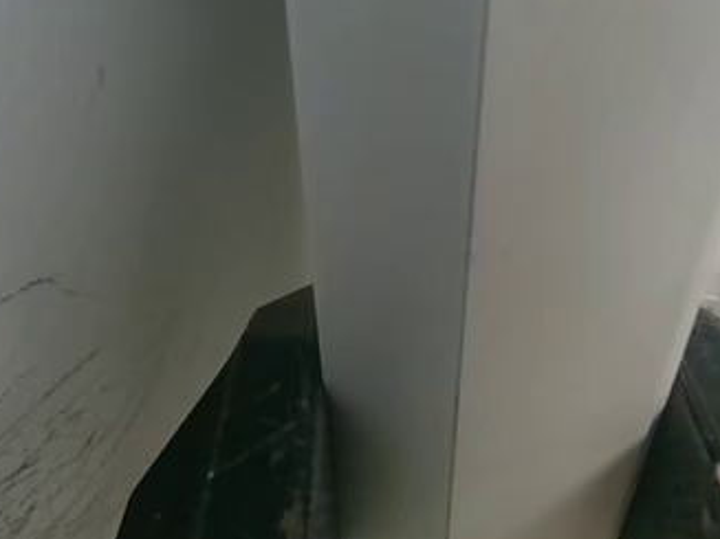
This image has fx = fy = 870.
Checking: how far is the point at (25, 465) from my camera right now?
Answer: In this image, the depth of the point at (25, 465) is roughly 0.089 m.
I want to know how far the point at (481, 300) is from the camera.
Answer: The z-distance from the camera to the point at (481, 300) is 0.060 m.
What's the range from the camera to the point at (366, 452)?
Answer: The z-distance from the camera to the point at (366, 452) is 0.073 m.
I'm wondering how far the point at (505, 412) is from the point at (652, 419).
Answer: As the crow flies, the point at (652, 419) to the point at (505, 412) is 0.013 m.
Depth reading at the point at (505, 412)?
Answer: The picture puts the point at (505, 412) at a depth of 0.066 m.
